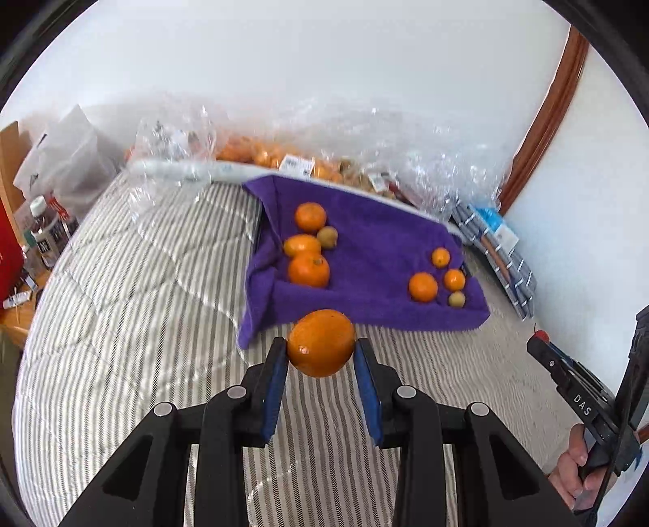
1. With the purple towel at pixel column 386, row 244 as the reference, is the striped bed cover at pixel column 136, row 324 to its left or right in the image?
left
2. Moving the striped bed cover at pixel column 136, row 324 toward the orange at pixel column 321, row 341: is that a move to the left or to the right in this view?
right
3. Seen from the camera, does the purple towel at pixel column 386, row 244 have to move closer or farther to get over to the orange at pixel column 321, row 341?
closer
4. Which is it for the striped bed cover at pixel column 136, row 324 to reach the orange at pixel column 321, row 341: farther from the camera, or closer to it?
closer
5. Estimate the width of the orange at pixel column 321, row 341: is it below 0.5 in?
no
6. To get to the orange at pixel column 321, row 341, what vertical direction in the photo does the purple towel at pixel column 386, row 244 need to move in?
down
